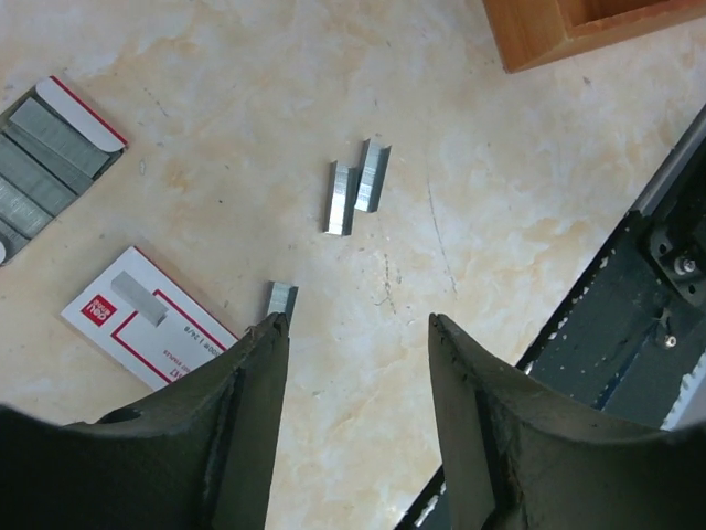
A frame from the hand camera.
[request] What is the depth value of the surface at [543, 225]? A rough figure will do.
[reply] Around 0.30 meters.
[request] What is the depth value of the surface at [82, 360]? A rough figure will do.
[reply] Around 0.20 meters.
[request] What is the depth value of the surface at [339, 366]? A rough figure will do.
[reply] Around 0.25 meters.
[request] What is the depth value of the surface at [613, 330]? A rough figure will do.
[reply] Around 0.31 meters.
[request] What is the depth value of the surface at [107, 292]? A rough figure will do.
[reply] Around 0.20 meters.
[request] What is the depth value of the surface at [547, 442]? A rough figure will do.
[reply] Around 0.06 meters.
